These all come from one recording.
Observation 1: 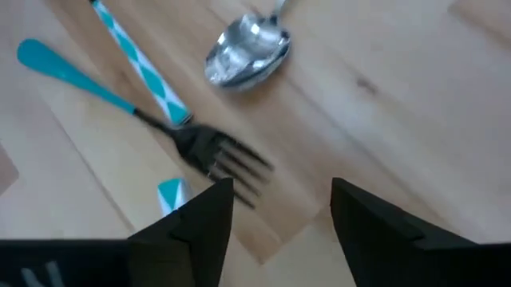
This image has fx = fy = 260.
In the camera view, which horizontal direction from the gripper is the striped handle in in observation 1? left
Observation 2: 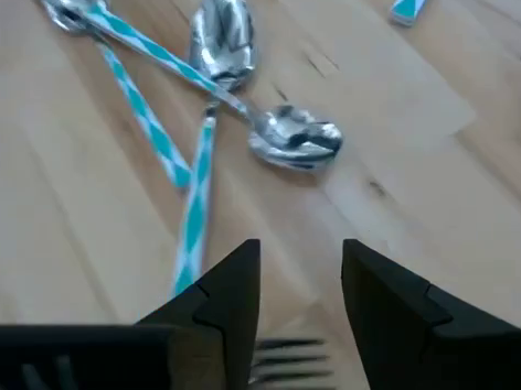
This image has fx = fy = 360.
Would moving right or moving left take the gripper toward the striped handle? left
